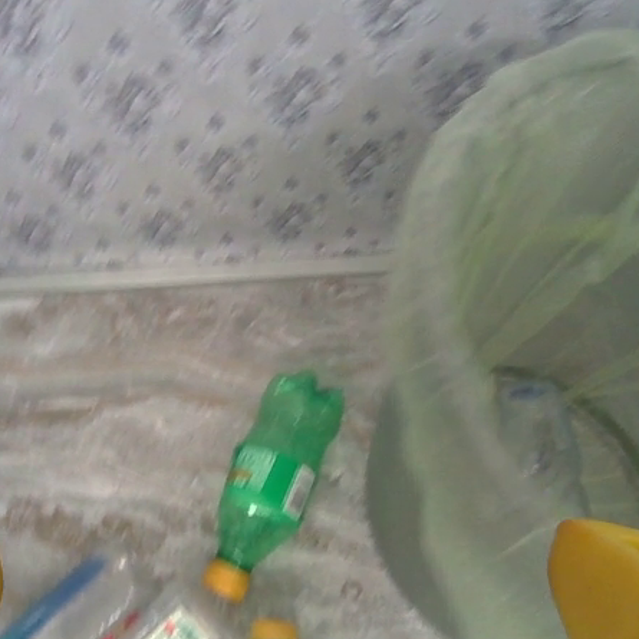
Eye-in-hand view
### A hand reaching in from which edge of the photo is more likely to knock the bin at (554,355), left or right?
right

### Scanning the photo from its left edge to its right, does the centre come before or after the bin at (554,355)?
before

